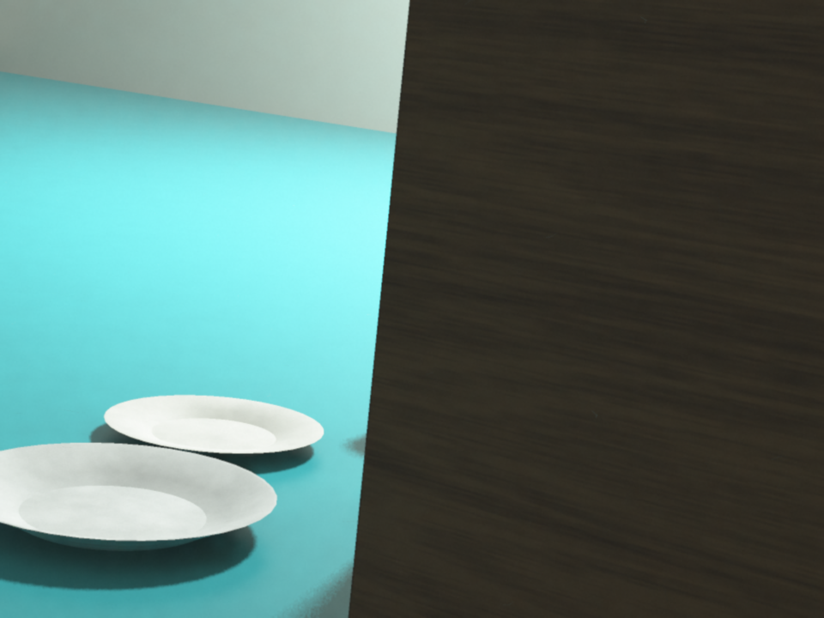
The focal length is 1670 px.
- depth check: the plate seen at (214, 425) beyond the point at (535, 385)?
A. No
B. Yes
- B
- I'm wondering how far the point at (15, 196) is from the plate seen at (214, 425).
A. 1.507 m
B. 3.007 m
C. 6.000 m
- A
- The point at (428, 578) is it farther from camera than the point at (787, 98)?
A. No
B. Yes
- B
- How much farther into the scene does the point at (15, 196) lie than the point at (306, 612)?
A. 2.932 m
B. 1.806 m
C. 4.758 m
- B
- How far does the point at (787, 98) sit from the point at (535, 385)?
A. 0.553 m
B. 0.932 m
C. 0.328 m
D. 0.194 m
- D
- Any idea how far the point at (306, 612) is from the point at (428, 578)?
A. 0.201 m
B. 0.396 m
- A
